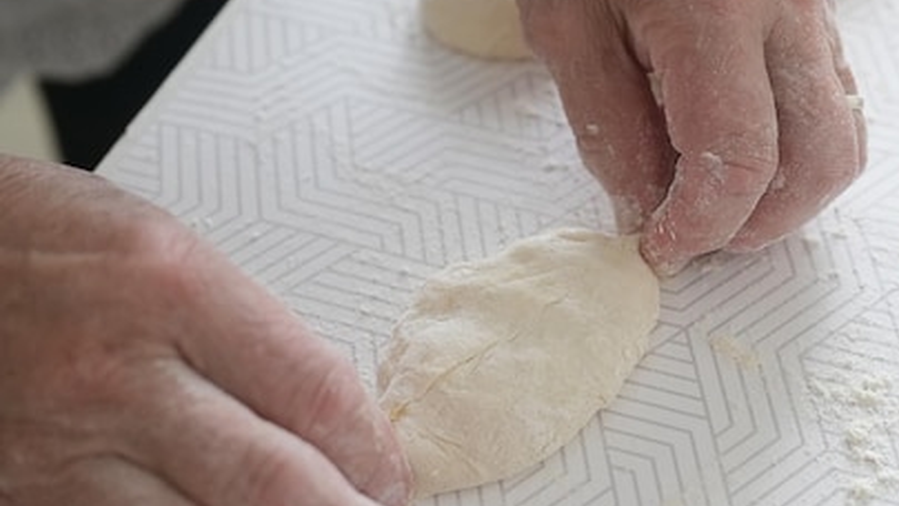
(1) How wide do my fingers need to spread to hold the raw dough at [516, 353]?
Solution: Approximately 6.9 centimetres.
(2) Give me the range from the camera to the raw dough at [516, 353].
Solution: Approximately 72.0 centimetres.
